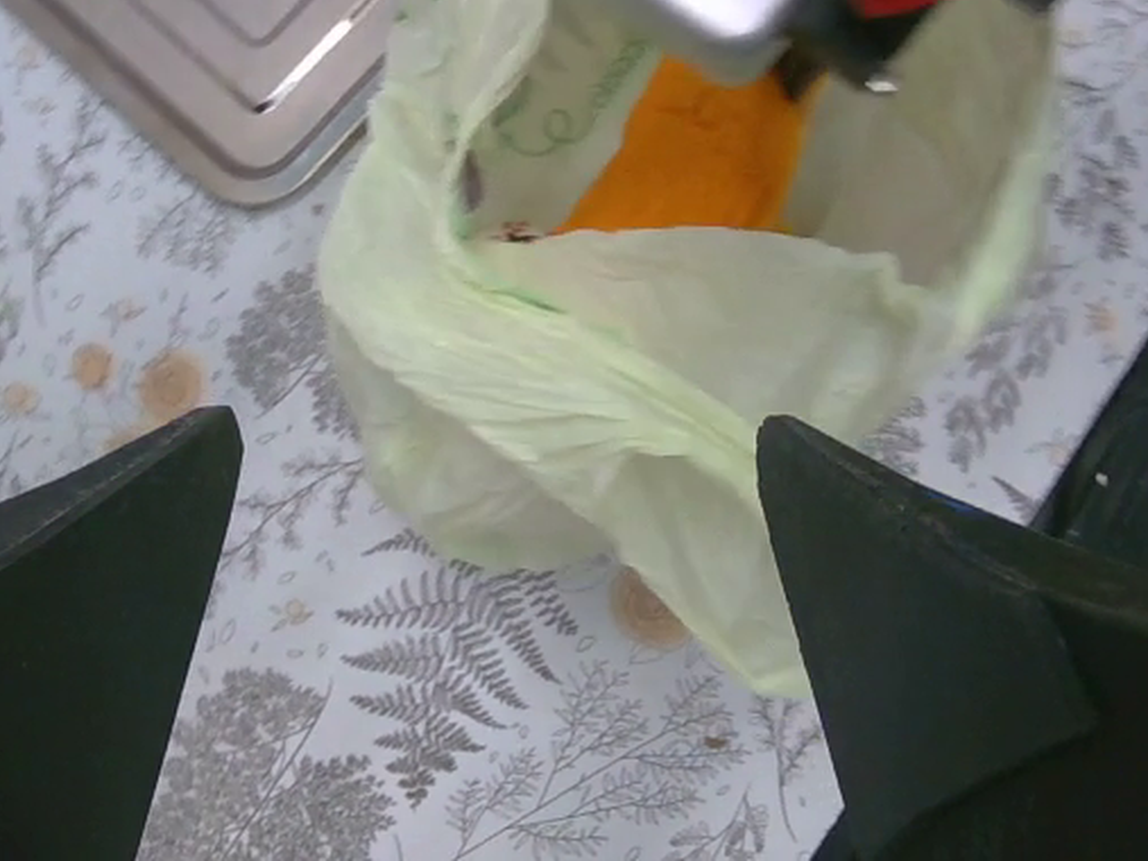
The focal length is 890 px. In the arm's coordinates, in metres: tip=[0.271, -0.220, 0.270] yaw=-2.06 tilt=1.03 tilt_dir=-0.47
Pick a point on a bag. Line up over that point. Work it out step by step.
Bag: pixel (562, 395)
Where the gripper would land: (507, 441)
Error right in the picture ≈ 0.013 m
Error up in the picture ≈ 0.010 m
Picture right, in the arm's axes = (cos(yaw), sin(yaw)) = (cos(-2.06), sin(-2.06)) = (-0.470, -0.883)
Picture up, in the arm's axes = (-sin(yaw), cos(yaw)) = (0.883, -0.470)
Move = error right × picture right + error up × picture up = 0.013 × (-0.470, -0.883) + 0.010 × (0.883, -0.470) = (0.003, -0.016) m
Goal = tip + move = (0.271, -0.220) + (0.003, -0.016) = (0.274, -0.236) m
Distance to move = √(0.003² + (-0.016)²) = 0.016 m
Lined up to begin with (within 0.02 m)? 0.016 < 0.02, so yes
